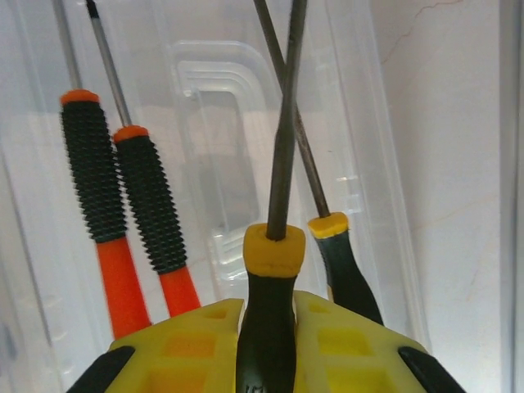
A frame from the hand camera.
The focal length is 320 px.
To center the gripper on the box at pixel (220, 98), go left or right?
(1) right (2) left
(2) left
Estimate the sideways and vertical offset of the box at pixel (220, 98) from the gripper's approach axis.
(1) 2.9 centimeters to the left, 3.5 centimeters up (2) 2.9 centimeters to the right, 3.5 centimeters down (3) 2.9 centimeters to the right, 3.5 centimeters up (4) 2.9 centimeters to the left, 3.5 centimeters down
(1) 2.9 centimeters to the left, 3.5 centimeters up
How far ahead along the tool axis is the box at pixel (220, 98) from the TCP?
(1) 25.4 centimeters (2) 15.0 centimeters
(2) 15.0 centimeters
